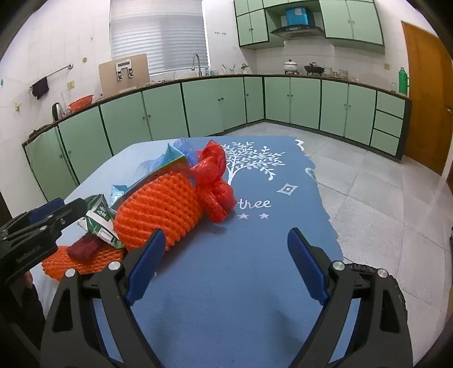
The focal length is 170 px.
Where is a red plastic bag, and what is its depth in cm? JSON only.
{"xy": [216, 197], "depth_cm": 20.5}
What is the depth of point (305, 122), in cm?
208.3
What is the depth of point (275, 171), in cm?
31.0
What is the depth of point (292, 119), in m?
2.22
